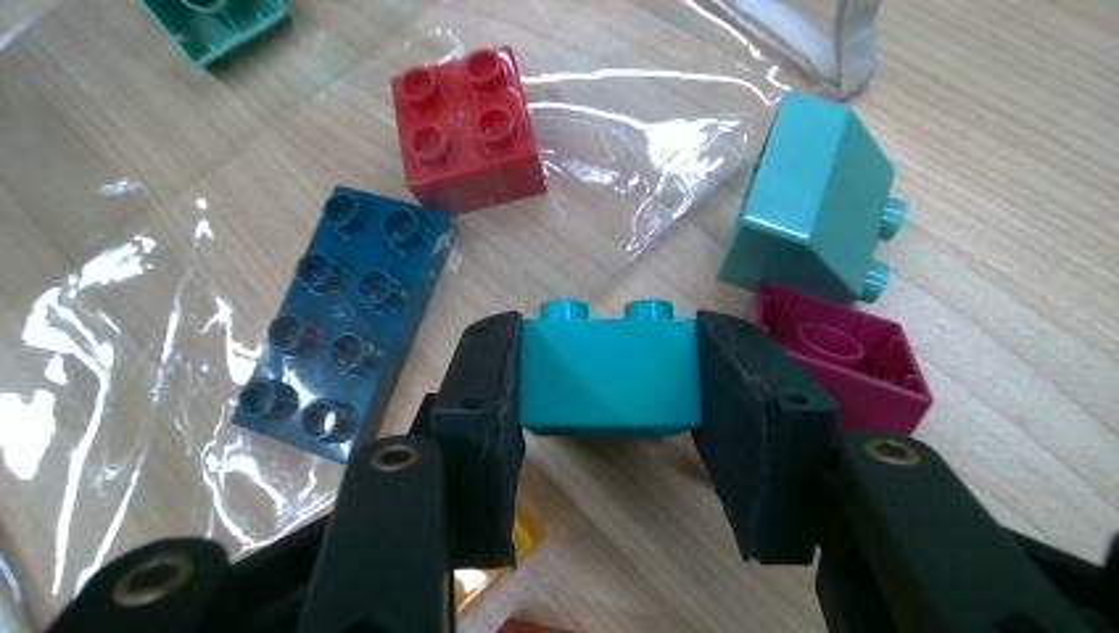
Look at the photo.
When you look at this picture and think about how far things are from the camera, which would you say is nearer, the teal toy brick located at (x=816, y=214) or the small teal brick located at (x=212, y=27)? The teal toy brick.
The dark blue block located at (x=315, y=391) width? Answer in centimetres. 3.1 centimetres.
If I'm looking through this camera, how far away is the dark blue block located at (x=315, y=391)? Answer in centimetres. 13.0 centimetres.
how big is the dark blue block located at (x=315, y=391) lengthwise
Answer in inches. 2.4 inches.
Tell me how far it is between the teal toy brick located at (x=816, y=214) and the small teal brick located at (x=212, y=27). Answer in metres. 0.172 metres.
